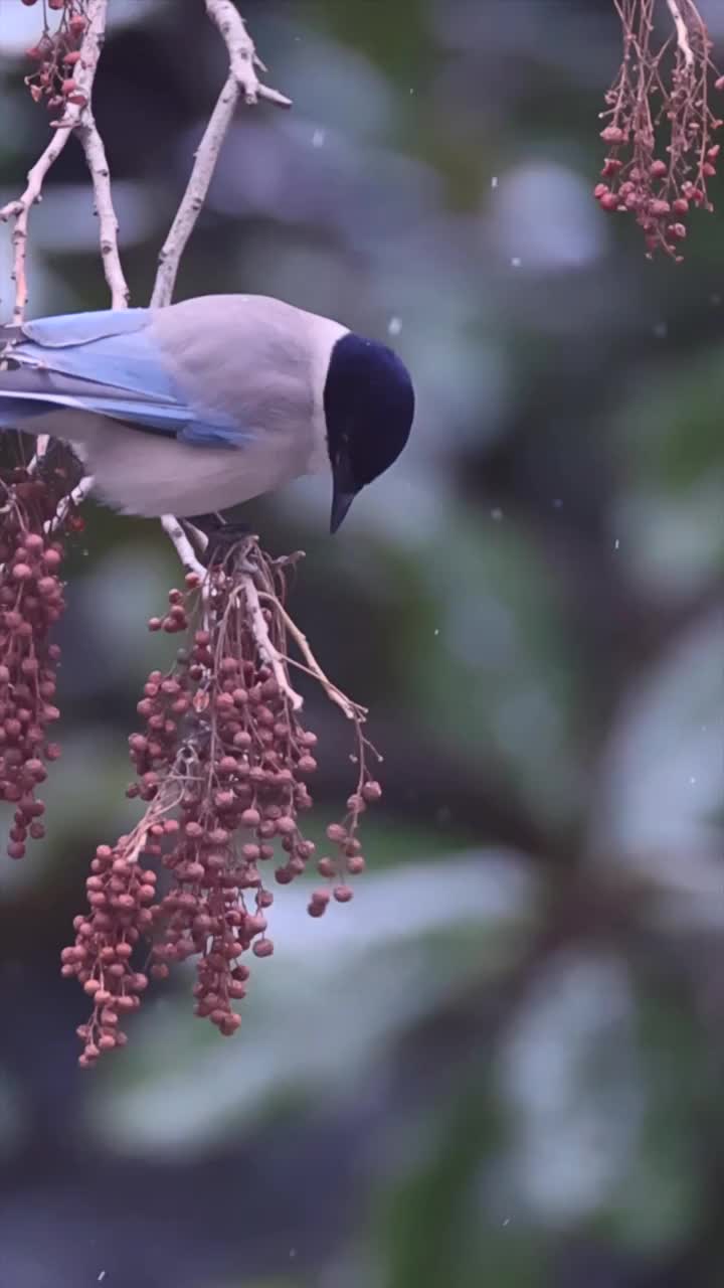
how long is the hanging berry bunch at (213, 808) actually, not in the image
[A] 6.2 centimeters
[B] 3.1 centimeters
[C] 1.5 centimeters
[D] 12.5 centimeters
[D] 12.5 centimeters
